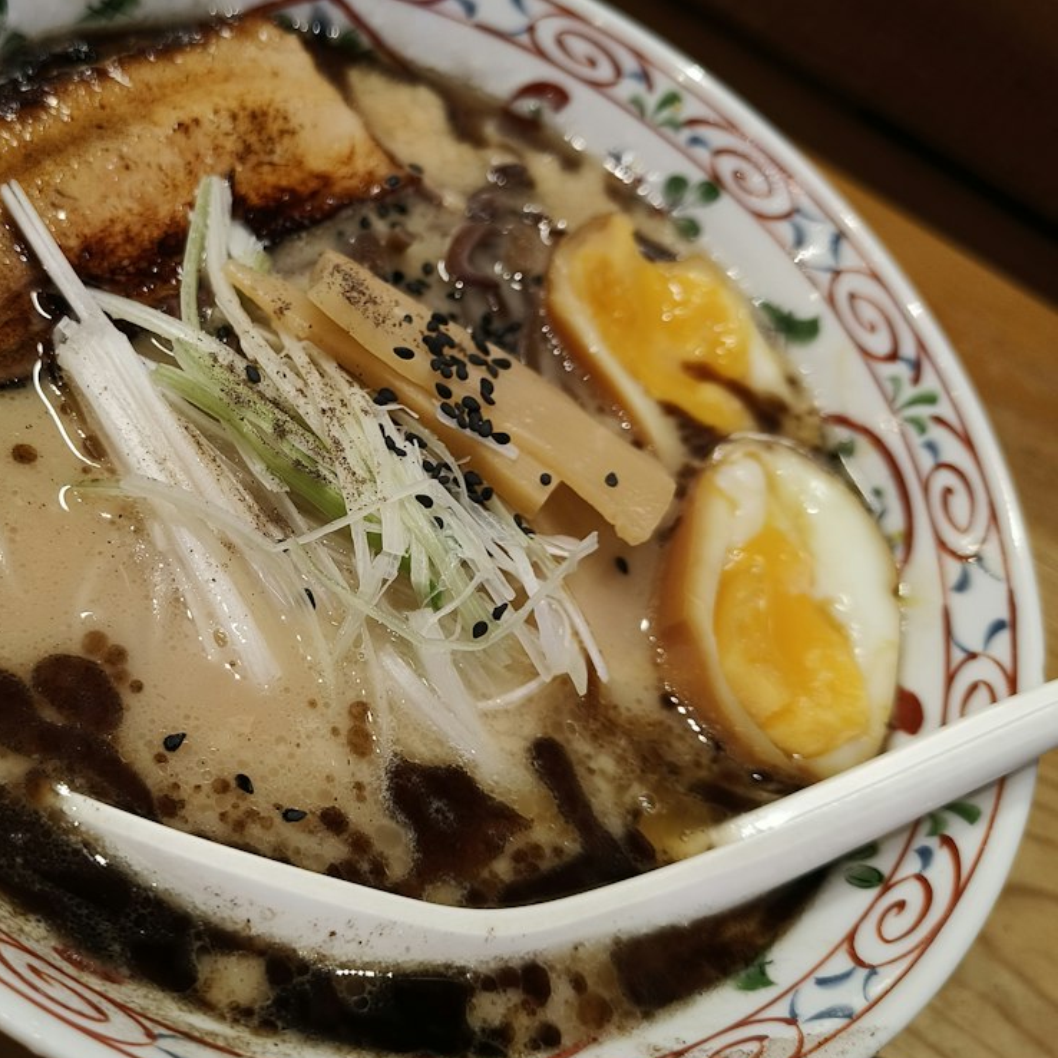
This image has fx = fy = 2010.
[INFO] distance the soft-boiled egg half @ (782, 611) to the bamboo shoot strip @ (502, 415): 2.1 inches.
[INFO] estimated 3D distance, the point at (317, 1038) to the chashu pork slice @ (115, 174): 5.3 inches.
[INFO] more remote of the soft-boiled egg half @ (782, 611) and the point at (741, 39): The point at (741, 39).
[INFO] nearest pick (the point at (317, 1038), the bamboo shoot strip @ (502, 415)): The point at (317, 1038).
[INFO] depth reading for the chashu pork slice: 12.2 inches.
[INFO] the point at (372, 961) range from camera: 10.6 inches.
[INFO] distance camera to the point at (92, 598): 11.3 inches.
